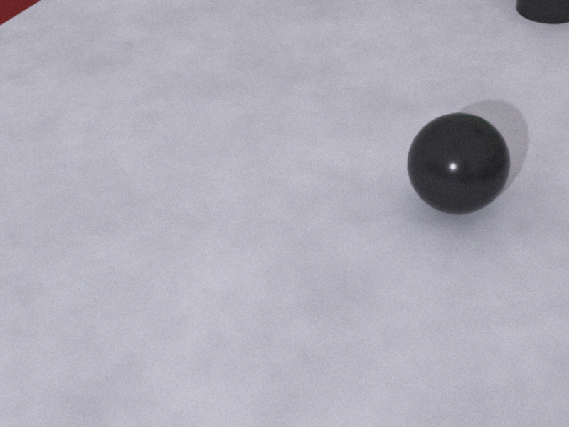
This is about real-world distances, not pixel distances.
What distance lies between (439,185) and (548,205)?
0.08 meters

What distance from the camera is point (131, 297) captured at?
463 millimetres

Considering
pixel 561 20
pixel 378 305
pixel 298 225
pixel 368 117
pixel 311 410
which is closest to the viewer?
pixel 311 410

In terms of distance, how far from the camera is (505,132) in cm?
55.9

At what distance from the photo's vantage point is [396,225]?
496 millimetres

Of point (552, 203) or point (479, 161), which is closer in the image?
point (479, 161)

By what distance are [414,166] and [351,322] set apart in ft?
0.32

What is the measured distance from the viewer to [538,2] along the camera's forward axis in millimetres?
655

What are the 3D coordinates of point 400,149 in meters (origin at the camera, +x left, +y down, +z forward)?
(-0.073, -0.040, 0.551)

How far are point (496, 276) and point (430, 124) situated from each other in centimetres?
9.0

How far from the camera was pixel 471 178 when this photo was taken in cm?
46.3

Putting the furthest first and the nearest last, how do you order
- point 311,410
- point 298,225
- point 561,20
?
1. point 561,20
2. point 298,225
3. point 311,410

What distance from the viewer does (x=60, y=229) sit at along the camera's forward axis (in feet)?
1.67

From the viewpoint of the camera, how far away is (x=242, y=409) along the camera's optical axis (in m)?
0.40

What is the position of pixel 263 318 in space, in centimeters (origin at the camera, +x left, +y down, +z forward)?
(1.1, 5.3, 44.7)

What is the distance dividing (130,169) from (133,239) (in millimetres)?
67

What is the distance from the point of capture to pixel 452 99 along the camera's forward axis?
1.939 ft

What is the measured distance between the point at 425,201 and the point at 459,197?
23 mm

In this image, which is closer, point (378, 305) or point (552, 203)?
point (378, 305)

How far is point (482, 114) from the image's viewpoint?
0.57 metres

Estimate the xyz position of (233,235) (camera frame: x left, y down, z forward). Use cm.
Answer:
(2.9, 1.3, 49.7)

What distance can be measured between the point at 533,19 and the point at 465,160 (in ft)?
0.83

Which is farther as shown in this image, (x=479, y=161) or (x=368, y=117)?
(x=368, y=117)
